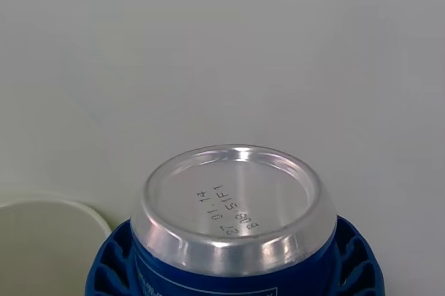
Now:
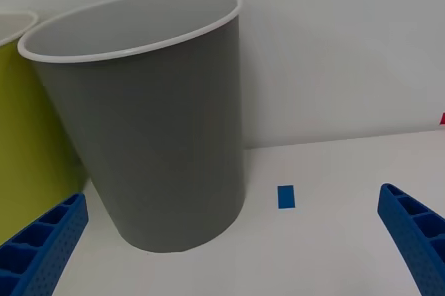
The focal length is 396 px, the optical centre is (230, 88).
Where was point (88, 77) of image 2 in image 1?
out of view
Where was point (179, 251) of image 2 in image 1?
out of view
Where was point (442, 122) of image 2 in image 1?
out of view
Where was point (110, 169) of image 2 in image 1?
out of view
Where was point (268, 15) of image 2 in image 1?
out of view
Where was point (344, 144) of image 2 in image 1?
out of view
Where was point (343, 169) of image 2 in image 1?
out of view
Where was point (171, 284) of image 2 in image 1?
out of view
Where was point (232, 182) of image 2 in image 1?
out of view
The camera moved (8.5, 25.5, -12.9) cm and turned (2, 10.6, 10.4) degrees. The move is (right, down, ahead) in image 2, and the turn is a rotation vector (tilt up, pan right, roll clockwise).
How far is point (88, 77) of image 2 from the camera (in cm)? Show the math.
In image 1: out of view, so can't triangulate
Depth by eye ≈ 29.3 cm
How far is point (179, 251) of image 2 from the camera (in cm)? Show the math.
In image 1: out of view, so can't triangulate
Depth by eye ≈ 40.4 cm
